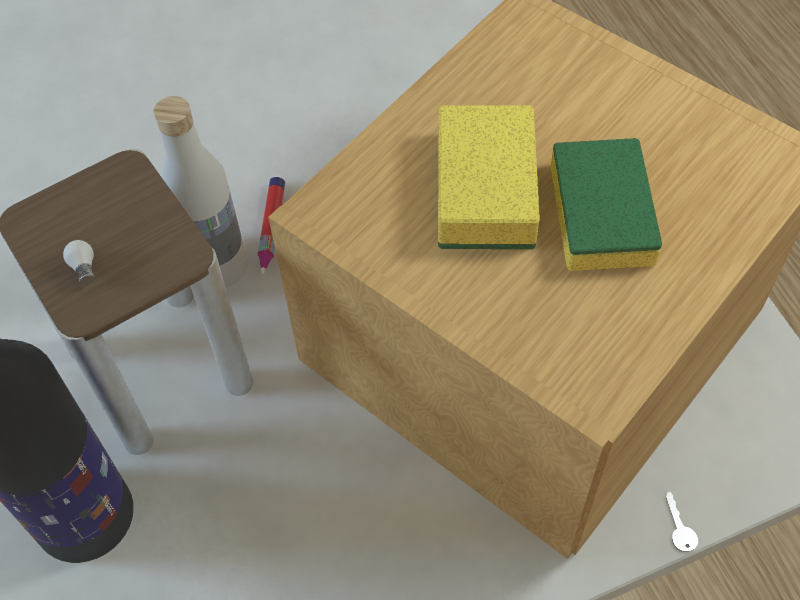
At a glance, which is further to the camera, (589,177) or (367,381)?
(367,381)

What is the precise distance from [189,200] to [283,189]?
0.186 meters

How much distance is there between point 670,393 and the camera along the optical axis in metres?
0.848

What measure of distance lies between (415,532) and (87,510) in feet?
0.905

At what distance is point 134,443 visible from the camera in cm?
97.7

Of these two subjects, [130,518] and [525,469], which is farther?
[130,518]

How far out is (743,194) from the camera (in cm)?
85.2

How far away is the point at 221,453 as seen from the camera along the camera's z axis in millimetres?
996

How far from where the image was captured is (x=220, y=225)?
3.320 ft

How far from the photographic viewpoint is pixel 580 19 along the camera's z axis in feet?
3.140

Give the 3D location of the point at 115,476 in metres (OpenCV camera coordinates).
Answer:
(-0.238, 0.147, 0.915)

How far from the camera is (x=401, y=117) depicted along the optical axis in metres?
0.903

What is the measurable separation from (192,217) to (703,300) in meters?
0.455

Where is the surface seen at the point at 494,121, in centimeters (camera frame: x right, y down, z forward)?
(7.3, -13.8, 85.0)

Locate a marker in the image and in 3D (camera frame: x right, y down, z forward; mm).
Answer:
[265,235], at (-135, -65, 1103)

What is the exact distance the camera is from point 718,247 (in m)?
0.827

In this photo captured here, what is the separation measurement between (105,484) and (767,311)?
63.4cm

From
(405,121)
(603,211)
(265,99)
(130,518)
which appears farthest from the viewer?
(265,99)

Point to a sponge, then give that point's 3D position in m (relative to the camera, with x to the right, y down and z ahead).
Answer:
[605, 205], at (0.153, -0.070, 0.815)
